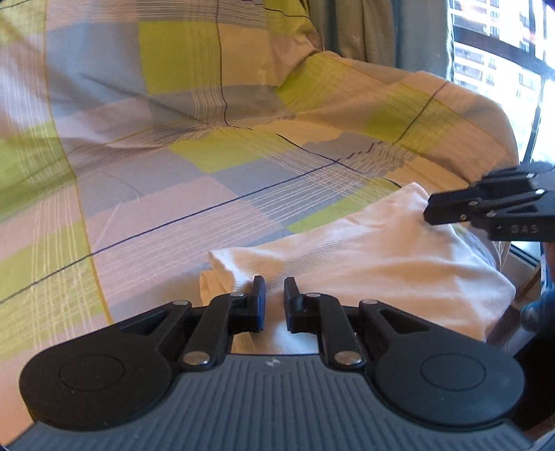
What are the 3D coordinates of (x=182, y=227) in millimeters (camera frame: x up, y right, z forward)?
(-5, -87, 241)

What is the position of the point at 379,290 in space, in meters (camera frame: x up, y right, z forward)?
(-0.044, 0.069, 0.153)

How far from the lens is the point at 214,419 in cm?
4.0

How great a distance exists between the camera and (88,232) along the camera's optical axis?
22.3cm

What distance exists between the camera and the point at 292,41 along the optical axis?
1.793 feet

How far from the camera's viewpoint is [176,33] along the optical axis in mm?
352

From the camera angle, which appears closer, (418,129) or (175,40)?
(175,40)

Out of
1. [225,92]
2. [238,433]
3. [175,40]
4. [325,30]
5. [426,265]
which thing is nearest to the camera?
[238,433]

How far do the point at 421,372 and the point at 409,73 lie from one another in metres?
0.561

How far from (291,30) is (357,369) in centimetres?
71.6

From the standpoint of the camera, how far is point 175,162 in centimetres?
36.0

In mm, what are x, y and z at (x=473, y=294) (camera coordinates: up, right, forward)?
(-55, 151, 146)

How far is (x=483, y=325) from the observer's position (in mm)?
124

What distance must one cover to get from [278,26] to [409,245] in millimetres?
610

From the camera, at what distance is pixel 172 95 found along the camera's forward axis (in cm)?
40.1

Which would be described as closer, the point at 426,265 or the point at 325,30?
the point at 426,265

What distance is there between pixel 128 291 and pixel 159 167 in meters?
0.226

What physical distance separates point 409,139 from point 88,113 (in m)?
0.574

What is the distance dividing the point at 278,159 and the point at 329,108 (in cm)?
24.1

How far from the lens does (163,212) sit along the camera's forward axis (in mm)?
259

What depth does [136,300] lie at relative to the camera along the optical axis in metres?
0.167

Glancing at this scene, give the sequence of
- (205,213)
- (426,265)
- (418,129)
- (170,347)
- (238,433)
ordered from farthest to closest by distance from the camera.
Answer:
(418,129), (205,213), (426,265), (170,347), (238,433)

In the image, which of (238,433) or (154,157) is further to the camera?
(154,157)
